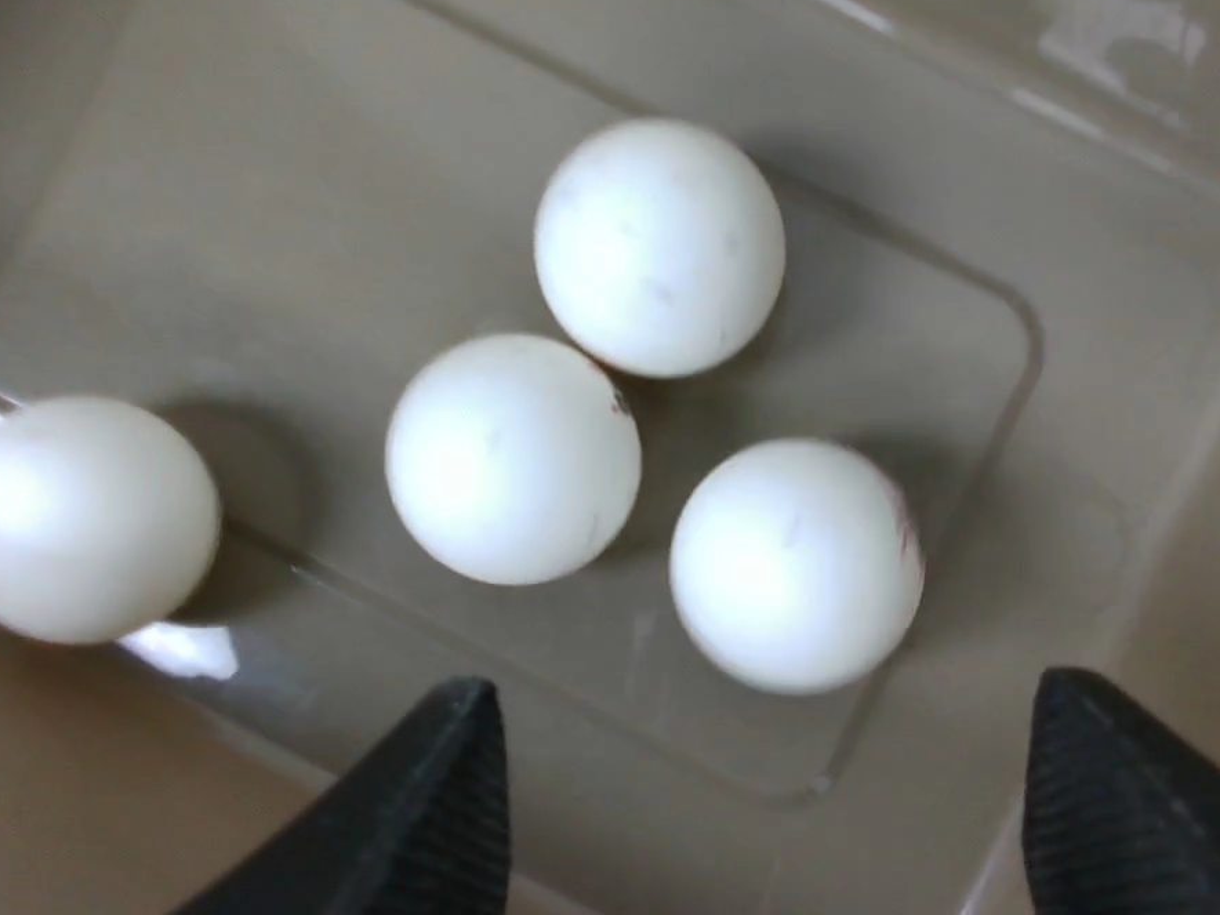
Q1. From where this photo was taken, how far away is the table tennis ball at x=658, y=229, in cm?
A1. 18.5

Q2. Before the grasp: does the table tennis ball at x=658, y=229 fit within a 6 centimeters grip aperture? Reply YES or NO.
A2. YES.

